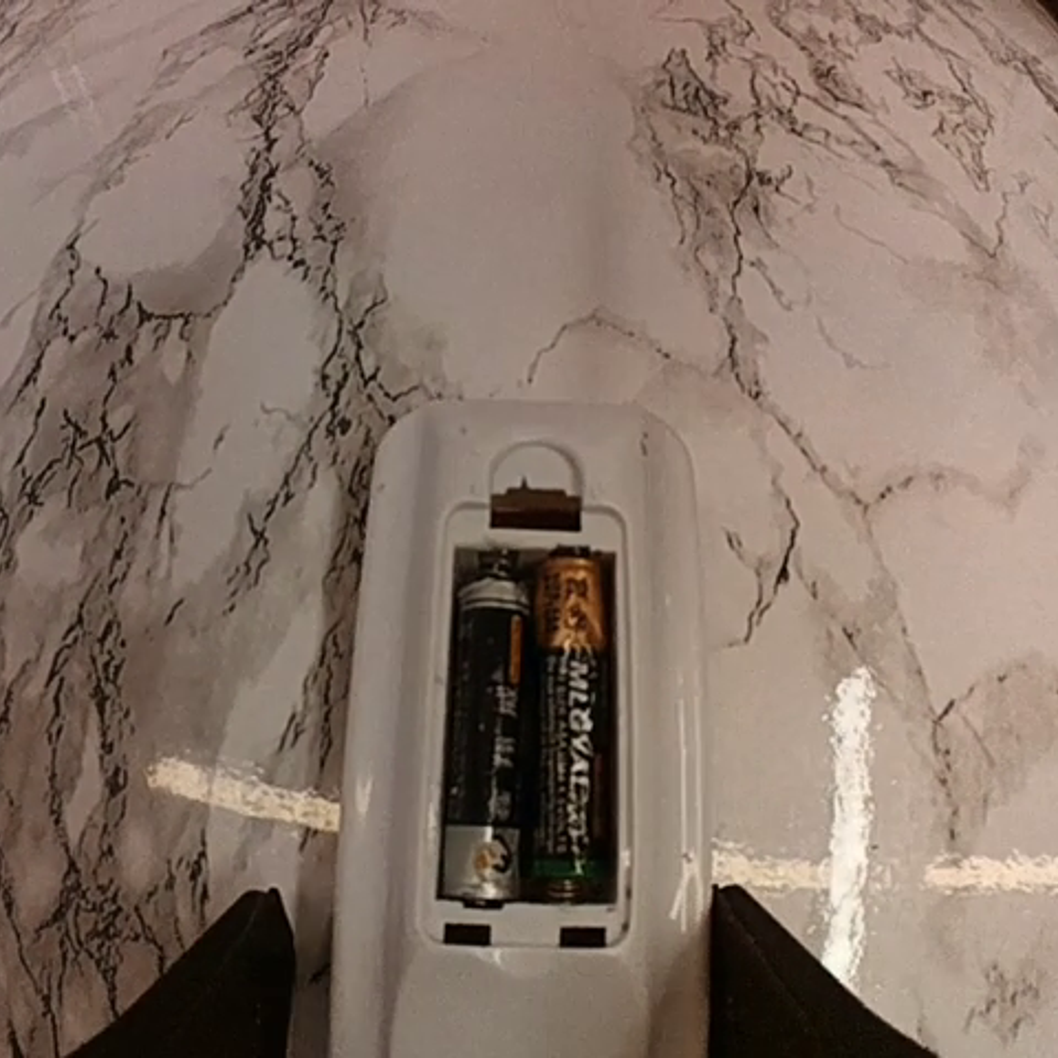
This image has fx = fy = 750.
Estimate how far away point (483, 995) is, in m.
0.074
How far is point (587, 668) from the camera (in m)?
0.091
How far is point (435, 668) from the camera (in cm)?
9.2
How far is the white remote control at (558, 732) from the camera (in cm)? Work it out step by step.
Real size ≈ 4.5 cm
Opposite edges: (348, 728), (707, 736)
Apparent size = √((707 − 348)² + (736 − 728)²) = 359 px
Depth = focal length × real size ÷ apparent size = 750 × 4.5 ÷ 359 = 9.4 cm
